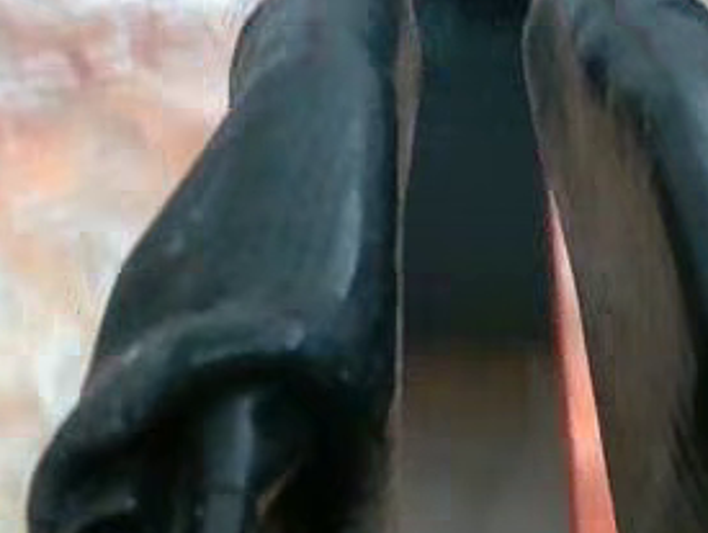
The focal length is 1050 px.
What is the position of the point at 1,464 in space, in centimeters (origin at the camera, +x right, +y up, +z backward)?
(-10.0, -5.5, -31.0)

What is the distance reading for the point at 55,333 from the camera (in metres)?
0.364

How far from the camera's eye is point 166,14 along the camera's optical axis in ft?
2.214

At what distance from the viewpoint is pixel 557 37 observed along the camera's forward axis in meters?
0.086

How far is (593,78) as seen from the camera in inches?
3.00

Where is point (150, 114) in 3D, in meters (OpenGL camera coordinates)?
(-0.104, 0.078, -0.528)

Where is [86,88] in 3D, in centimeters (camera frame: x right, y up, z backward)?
(-14.4, 9.7, -56.0)

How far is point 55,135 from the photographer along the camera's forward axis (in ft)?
1.676

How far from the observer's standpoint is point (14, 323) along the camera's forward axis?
0.371 m

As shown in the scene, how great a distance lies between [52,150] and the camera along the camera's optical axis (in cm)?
49.3

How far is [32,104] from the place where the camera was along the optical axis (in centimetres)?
54.4

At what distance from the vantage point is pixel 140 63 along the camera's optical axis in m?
0.592
